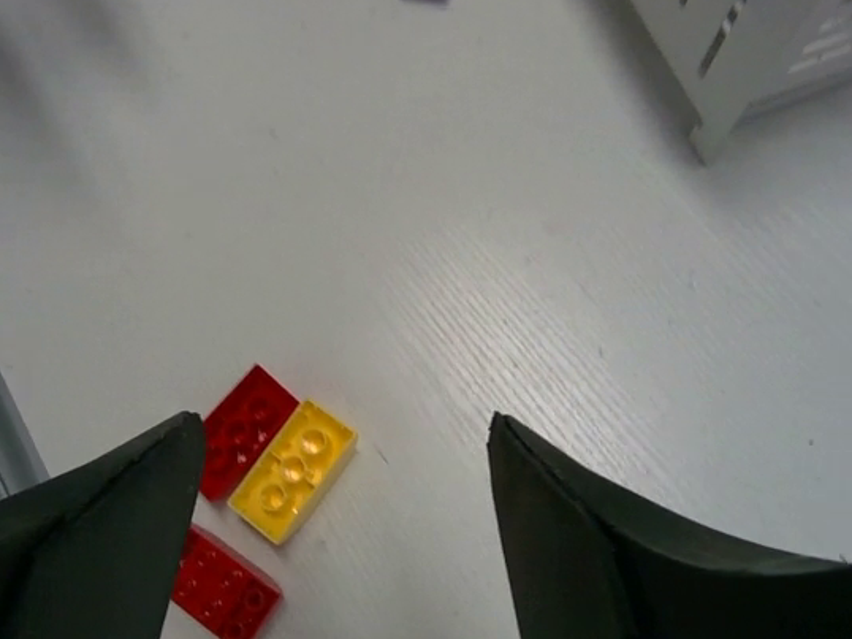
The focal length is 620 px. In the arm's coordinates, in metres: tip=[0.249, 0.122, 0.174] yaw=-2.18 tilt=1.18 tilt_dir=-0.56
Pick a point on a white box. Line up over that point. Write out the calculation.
White box: pixel (751, 35)
Spot straight below the gripper: (399, 489)
Gap right in the picture: about 0.158 m
Gap up in the picture: about 0.179 m
Picture right, in the arm's axes = (cos(yaw), sin(yaw)) = (cos(-2.18), sin(-2.18)) = (-0.572, -0.820)
Picture up, in the arm's axes = (-sin(yaw), cos(yaw)) = (0.820, -0.572)
Move = gap right * picture right + gap up * picture up = 0.158 * (-0.572, -0.820) + 0.179 * (0.820, -0.572) = (0.056, -0.232) m
New position = tip + move = (0.249, 0.122) + (0.056, -0.232) = (0.305, -0.110) m
Length of the move = sqrt(0.056^2 + (-0.232)^2) = 0.239 m
Lined up before the move (within 0.02 m)? 0.239 >= 0.02, so no
